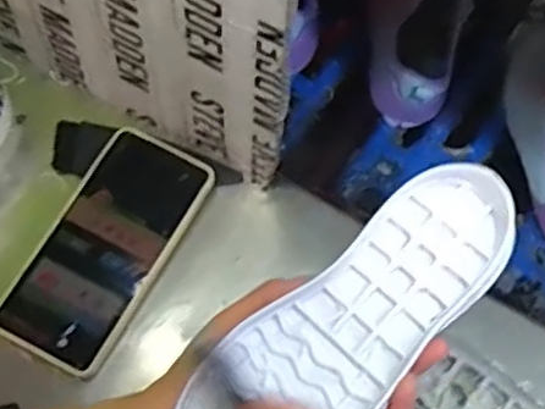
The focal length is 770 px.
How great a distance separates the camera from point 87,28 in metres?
0.544

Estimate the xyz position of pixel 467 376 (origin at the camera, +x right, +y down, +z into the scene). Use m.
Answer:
(0.128, 0.113, 0.492)

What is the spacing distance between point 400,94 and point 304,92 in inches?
3.59

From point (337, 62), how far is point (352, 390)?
346mm

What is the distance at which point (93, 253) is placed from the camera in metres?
0.543

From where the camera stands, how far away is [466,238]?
0.395m

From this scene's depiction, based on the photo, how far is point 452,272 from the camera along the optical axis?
1.288 feet

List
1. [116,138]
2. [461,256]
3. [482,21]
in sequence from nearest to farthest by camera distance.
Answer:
[461,256] → [116,138] → [482,21]

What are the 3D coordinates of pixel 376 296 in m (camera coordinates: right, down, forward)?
(0.054, 0.047, 0.392)

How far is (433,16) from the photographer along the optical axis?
591mm

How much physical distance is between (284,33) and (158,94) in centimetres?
15.7

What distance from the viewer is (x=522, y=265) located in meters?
0.579

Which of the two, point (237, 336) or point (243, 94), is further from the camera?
point (243, 94)

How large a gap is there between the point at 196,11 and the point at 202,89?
0.248 ft

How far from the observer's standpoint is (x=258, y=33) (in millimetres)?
434

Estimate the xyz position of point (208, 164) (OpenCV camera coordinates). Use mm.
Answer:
(-47, -30, 578)

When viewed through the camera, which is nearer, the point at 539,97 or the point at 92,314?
the point at 92,314

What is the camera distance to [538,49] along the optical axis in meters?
0.601

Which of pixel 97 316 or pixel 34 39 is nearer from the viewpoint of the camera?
pixel 97 316

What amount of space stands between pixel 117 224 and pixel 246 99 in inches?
5.31

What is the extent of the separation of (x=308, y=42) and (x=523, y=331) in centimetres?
28.5

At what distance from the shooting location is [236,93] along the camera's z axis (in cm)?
49.4

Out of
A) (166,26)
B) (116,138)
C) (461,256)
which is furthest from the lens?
(116,138)
